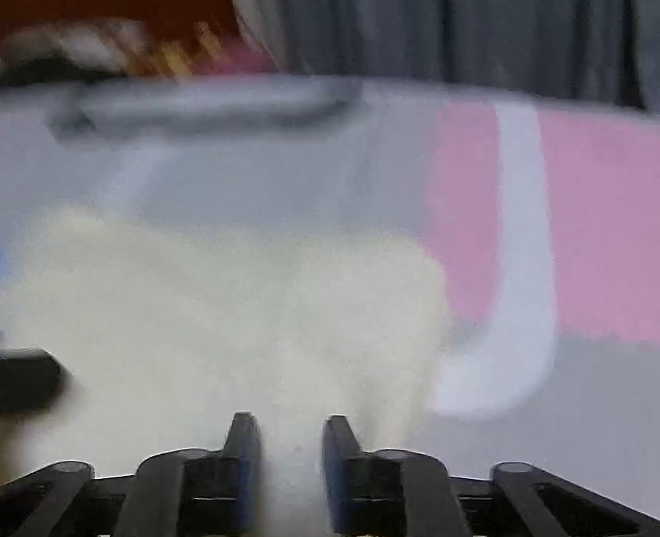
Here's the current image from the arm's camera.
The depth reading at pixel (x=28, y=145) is 37.5cm.
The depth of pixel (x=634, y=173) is 26.3cm.
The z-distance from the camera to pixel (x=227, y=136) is 34.6cm.
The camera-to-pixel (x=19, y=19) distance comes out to 128.7cm.
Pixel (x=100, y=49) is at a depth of 94.3cm.
